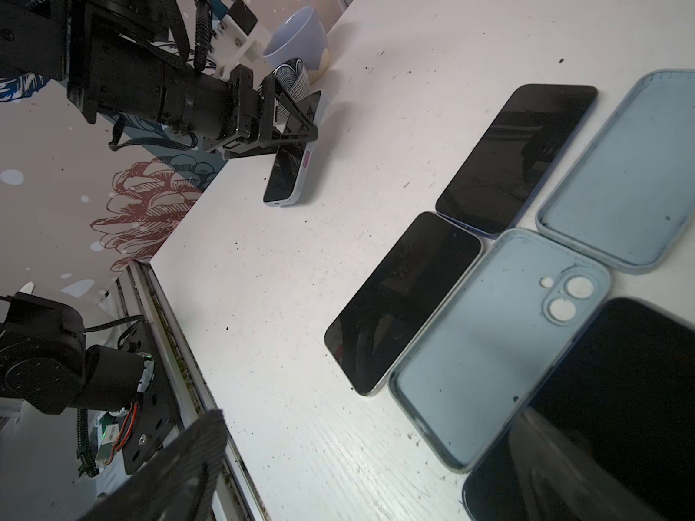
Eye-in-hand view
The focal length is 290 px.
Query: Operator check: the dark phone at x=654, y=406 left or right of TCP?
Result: right
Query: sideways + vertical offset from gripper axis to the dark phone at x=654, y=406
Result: right by 143 mm and down by 41 mm
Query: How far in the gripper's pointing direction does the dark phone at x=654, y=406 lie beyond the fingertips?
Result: about 35 mm
